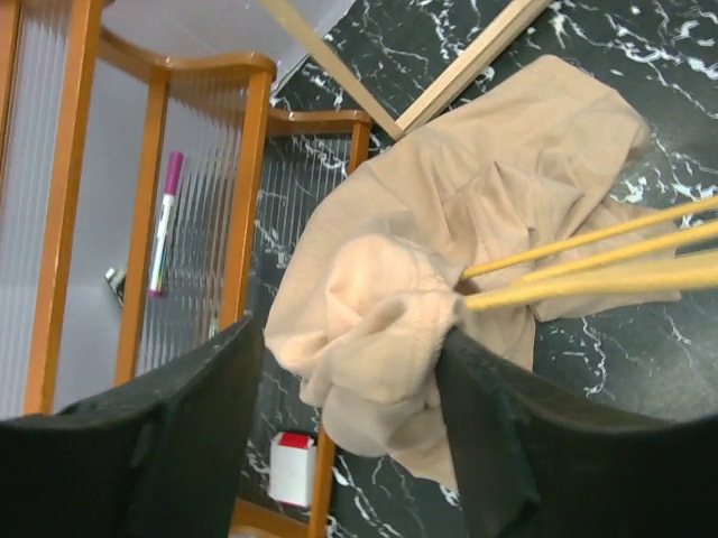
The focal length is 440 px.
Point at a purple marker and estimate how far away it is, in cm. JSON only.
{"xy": [175, 157], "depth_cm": 41.8}
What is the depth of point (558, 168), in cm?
38.8
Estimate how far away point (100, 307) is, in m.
0.680
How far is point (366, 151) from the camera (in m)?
0.498
